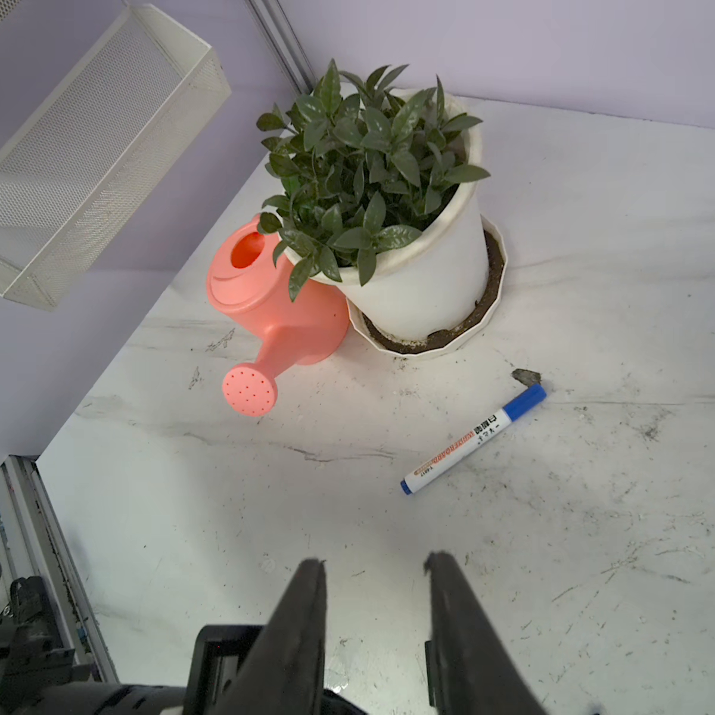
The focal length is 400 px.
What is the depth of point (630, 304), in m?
0.326
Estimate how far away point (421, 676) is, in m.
0.288
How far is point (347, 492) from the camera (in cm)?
36.4
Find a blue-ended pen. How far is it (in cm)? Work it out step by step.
Pixel: (493, 425)
Edge pixels: (403, 490), (543, 389)
Size in the image = sqrt((543 - 403)^2 + (490 - 389)^2) = 173 px
Real size: about 13.5 cm
Distance from the camera = focal length * real size / size in the image = 400 * 13.5 / 173 = 31.2 cm
